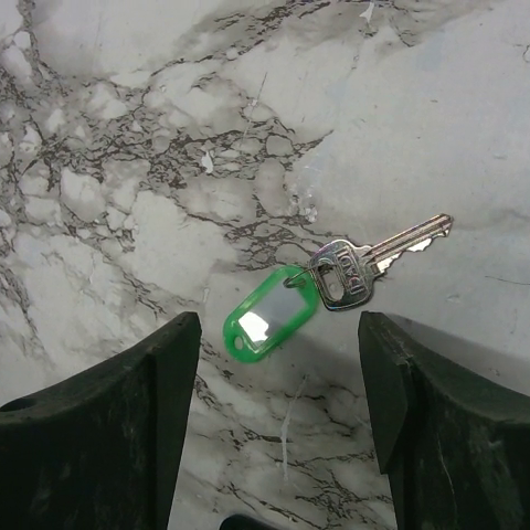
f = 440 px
(1) Taking error as where the robot ended minus where it should be, in image x increasing rightward: if it should be at the green plastic tag at 273,309 but ended at the silver metal key at 357,265, is the error negative or positive?
Solution: positive
(2) If a robot misplaced the silver metal key at 357,265 onto the green plastic tag at 273,309's location, which direction in the image fixes it, right or left?
Solution: right
